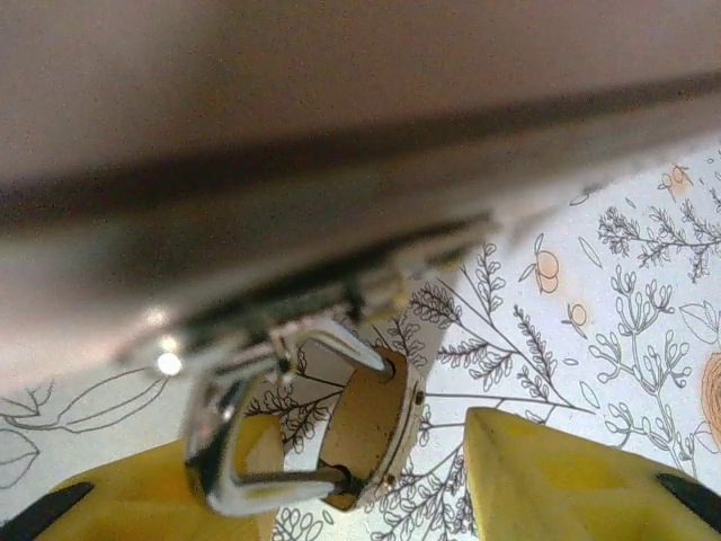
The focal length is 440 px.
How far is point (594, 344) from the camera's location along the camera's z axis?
145 mm

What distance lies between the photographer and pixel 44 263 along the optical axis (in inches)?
3.24

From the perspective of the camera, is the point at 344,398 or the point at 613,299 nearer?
the point at 344,398

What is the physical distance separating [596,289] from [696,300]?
0.060 metres

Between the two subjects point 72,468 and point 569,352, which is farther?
point 569,352

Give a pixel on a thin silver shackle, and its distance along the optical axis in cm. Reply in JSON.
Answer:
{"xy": [261, 495], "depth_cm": 6.5}

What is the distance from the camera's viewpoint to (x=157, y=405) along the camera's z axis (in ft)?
0.287

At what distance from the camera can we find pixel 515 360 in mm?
129

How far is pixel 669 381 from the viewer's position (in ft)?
0.522

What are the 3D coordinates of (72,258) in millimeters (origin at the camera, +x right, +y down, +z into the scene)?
(-56, -2, 84)

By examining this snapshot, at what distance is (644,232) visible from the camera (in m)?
0.166

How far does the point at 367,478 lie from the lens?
7.8 cm

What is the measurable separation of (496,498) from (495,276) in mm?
72

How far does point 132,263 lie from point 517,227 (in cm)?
10.7

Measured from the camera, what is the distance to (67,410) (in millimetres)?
81

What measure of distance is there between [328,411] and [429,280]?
1.73 inches

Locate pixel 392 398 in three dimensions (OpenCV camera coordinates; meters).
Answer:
(0.005, 0.024, 0.082)

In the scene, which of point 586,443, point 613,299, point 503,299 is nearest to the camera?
point 586,443
